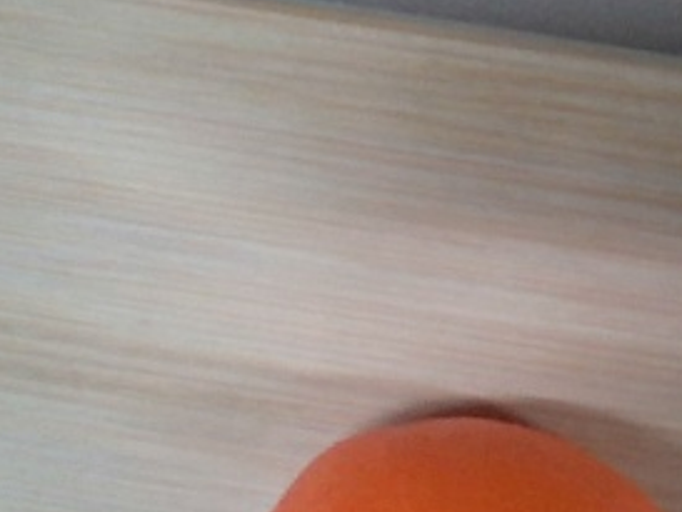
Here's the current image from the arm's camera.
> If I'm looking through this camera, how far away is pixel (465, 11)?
about 15.0 cm
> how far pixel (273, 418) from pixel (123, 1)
about 6.9 cm
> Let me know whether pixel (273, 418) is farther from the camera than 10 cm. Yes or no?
yes
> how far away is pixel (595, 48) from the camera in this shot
about 13.9 cm
